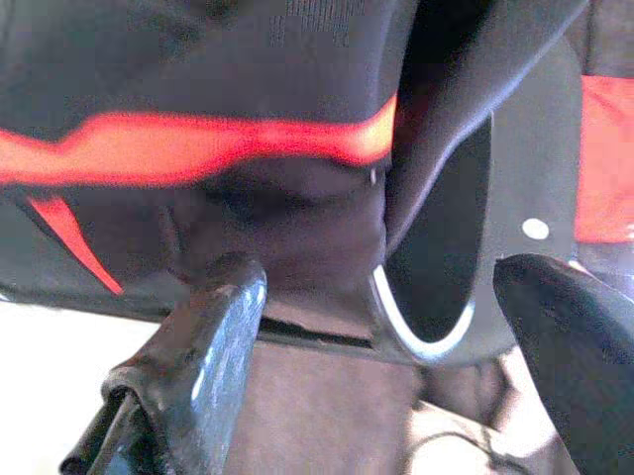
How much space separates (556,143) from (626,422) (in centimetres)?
44.8

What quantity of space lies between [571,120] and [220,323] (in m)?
0.492

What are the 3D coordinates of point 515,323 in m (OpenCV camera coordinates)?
(0.048, 0.022, 0.096)

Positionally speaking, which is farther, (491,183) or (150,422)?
(491,183)

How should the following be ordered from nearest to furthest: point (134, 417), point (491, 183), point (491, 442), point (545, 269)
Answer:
point (134, 417) < point (545, 269) < point (491, 183) < point (491, 442)

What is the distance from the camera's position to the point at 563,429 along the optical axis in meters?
0.077

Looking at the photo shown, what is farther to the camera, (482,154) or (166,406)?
(482,154)

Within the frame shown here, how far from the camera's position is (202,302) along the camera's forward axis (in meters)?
0.072

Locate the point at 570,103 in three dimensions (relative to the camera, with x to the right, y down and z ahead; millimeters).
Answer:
(278, -144, 436)

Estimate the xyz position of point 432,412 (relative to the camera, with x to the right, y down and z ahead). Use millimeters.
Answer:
(252, 389, 866)

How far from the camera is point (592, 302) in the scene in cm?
7.2

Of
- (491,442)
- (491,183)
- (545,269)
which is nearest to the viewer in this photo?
(545,269)

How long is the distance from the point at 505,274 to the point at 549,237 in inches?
15.11

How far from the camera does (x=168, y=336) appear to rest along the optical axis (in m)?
0.064

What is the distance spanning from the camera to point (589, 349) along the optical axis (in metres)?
0.069

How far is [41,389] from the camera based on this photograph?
63.9cm

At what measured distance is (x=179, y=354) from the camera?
61 mm

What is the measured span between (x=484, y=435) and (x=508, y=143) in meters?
0.644

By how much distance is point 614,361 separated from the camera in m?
0.064

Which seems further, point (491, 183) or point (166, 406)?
point (491, 183)

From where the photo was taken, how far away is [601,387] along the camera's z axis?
0.067 m

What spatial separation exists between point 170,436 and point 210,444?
0.012m

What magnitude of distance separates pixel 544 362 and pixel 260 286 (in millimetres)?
63
